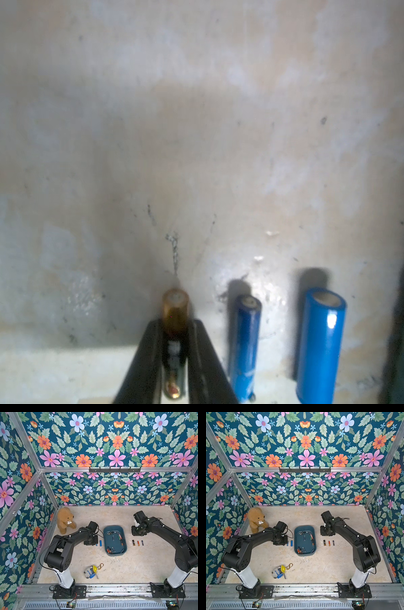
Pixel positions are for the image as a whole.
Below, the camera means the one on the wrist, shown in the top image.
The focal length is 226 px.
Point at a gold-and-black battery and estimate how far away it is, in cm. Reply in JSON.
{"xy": [175, 310], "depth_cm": 8.4}
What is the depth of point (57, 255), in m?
0.086
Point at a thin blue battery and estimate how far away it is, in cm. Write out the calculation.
Pixel: (245, 332)
Endpoints: (231, 347), (257, 349)
Size in the image = √((257 − 231)² + (349 − 347)²) = 26 px
Real size ≈ 1.0 cm
Depth = focal length × real size / size in the image = 226 × 1.0 / 26 = 8.7 cm
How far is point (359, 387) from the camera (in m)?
0.109
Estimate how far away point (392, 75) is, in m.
0.079
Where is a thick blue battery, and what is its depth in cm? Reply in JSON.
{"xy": [320, 343], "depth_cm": 8.8}
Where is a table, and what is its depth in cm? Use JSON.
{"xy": [41, 157], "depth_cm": 7.8}
